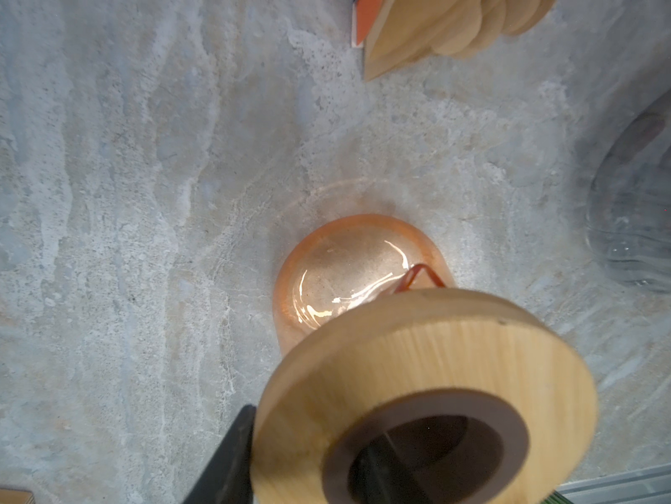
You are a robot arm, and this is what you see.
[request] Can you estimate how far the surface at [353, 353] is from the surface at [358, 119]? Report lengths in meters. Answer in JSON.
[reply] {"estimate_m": 0.120}
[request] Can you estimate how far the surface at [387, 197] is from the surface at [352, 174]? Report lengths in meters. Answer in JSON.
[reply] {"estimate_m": 0.023}
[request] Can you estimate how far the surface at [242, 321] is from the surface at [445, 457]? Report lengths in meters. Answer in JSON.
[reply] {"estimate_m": 0.131}
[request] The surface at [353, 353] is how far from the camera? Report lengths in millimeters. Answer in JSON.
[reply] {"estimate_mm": 63}
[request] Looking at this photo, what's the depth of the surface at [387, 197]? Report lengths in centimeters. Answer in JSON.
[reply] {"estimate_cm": 16.4}
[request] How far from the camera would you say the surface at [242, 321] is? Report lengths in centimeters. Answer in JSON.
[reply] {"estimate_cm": 18.1}
